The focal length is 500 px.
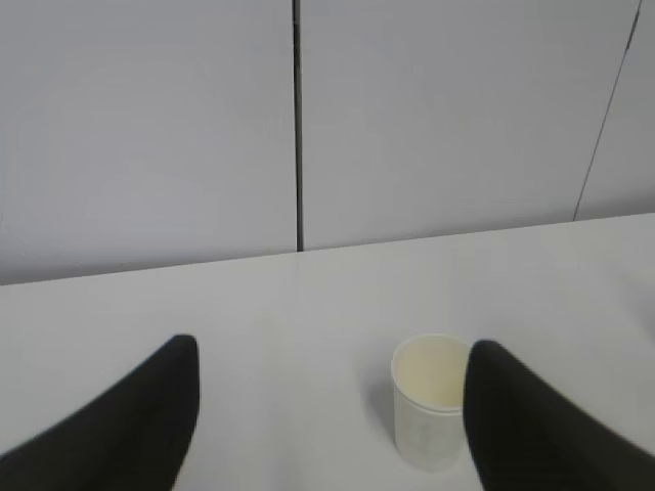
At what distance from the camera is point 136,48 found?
1.571 feet

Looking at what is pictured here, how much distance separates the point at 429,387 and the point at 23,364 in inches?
14.68

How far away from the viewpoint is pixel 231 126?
1.757 feet

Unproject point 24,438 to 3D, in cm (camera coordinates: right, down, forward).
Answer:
(-24.6, 17.0, 41.1)

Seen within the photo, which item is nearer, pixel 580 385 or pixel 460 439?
pixel 460 439

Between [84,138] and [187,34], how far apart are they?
15.1 centimetres

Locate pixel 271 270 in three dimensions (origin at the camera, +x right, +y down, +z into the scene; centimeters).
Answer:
(-6.6, 4.9, 59.3)

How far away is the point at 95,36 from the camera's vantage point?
1.533ft

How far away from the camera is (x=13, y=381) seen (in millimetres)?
459

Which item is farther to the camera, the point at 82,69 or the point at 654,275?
the point at 654,275

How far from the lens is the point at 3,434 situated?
413 millimetres

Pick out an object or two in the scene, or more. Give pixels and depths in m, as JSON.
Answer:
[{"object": "cup", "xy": [430, 413], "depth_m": 0.337}]

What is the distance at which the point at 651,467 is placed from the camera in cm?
6.9

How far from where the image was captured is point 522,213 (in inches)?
26.46

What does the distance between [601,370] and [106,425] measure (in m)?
0.495

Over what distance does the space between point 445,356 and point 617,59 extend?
425mm

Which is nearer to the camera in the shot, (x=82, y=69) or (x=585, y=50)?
(x=82, y=69)

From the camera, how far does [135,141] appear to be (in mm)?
526
